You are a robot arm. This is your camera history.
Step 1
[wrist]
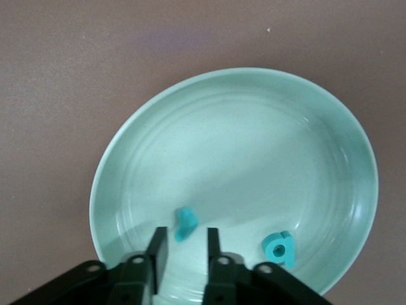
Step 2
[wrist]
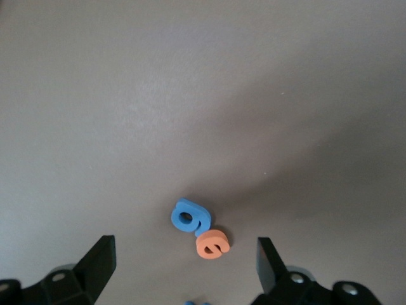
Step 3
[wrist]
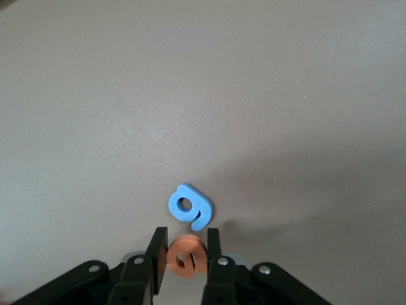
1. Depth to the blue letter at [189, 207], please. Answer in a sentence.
The distance between the camera and the blue letter at [189, 207] comes out to 7.3 in.
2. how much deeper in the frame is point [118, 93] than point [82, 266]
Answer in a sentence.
Seen from the camera, point [118, 93] lies further off than point [82, 266] by about 3.2 in.
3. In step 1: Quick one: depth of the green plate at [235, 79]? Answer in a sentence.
The camera is separated from the green plate at [235, 79] by 5.9 in.
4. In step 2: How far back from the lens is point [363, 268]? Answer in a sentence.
The picture puts point [363, 268] at a depth of 7.8 in.
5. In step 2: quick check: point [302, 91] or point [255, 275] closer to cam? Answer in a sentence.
Between point [302, 91] and point [255, 275], the one more in the foreground is point [302, 91].
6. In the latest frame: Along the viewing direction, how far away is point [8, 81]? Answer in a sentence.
The camera is separated from point [8, 81] by 8.1 in.
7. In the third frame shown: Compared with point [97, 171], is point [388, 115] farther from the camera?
Nope.
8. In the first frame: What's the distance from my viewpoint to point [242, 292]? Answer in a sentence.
The picture puts point [242, 292] at a depth of 4.2 in.
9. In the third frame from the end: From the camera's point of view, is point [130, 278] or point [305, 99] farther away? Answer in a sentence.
Depth comparison of point [305, 99] and point [130, 278]: the farther is point [305, 99].
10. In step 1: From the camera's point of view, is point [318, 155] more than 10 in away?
Nope.
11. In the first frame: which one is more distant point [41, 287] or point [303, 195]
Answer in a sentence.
Depth comparison of point [41, 287] and point [303, 195]: the farther is point [303, 195].
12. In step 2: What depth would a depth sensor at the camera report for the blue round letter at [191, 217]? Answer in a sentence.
From the lens, the blue round letter at [191, 217] is about 8.1 in away.
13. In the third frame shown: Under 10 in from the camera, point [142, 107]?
Yep.
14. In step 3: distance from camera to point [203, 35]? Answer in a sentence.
The camera is separated from point [203, 35] by 7.3 in.
